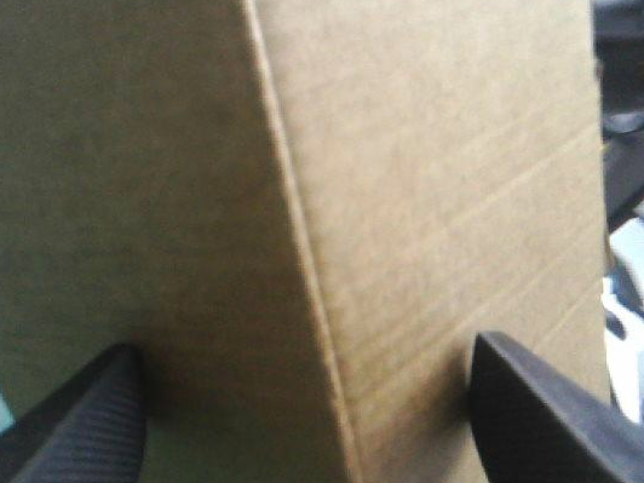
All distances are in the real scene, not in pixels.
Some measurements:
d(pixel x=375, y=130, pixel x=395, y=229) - 0.7 inches.
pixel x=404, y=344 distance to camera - 4.3 inches.
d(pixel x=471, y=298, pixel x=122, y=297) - 2.8 inches.
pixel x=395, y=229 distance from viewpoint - 4.1 inches.
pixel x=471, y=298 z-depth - 5.0 inches.
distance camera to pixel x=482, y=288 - 5.2 inches.
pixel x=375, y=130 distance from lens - 3.9 inches.
